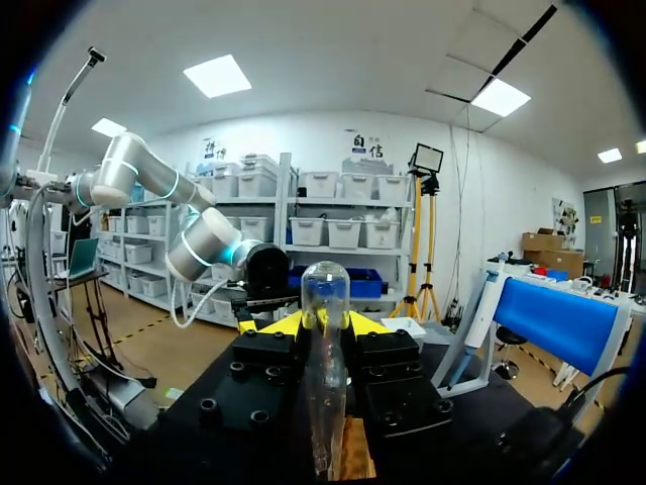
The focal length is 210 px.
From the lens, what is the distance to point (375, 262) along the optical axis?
2.340 meters

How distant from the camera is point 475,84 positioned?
1330mm

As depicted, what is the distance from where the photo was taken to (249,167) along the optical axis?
1.877m

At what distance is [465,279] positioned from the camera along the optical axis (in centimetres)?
223.8

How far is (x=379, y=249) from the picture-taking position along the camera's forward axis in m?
1.766

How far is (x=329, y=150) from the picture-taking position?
2.355 m

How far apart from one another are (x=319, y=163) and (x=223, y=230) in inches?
83.30

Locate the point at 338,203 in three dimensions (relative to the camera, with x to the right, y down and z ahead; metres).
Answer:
(0.096, -0.278, 1.811)

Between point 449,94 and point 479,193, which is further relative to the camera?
point 479,193

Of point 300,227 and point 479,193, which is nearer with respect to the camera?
point 300,227

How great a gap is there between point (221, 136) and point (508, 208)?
13.681 ft

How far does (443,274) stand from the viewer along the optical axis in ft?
7.402

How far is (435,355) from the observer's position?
46.5 centimetres

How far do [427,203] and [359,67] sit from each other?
1.645 meters

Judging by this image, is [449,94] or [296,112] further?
[296,112]

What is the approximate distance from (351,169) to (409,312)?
1.632 meters

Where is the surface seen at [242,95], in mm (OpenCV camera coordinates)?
(-1005, -1666, 1979)
